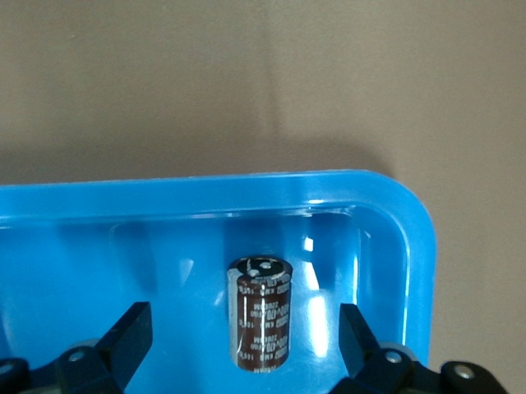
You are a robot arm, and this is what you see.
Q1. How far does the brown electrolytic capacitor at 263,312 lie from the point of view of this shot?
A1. Roughly 13.6cm.

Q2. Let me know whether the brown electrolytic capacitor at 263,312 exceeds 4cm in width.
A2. no

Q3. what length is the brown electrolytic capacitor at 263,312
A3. I'd guess 5.2cm.

